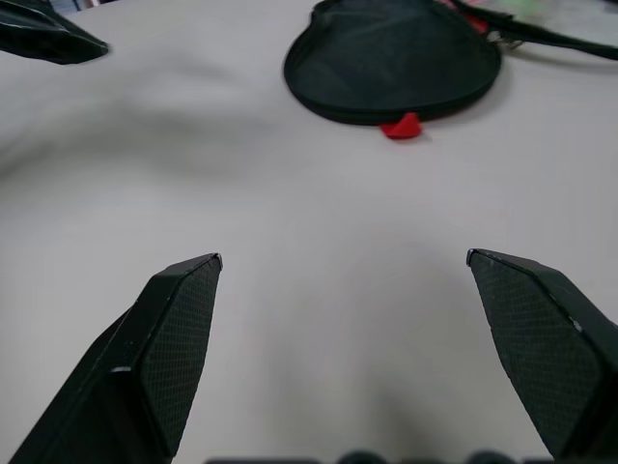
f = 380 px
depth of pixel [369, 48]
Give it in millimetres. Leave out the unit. 338
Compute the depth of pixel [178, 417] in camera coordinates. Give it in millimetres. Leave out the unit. 71
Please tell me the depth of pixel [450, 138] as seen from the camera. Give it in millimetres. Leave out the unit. 250
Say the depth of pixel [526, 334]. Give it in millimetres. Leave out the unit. 76
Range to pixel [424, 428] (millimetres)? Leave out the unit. 127
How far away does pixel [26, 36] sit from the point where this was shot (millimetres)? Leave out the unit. 191
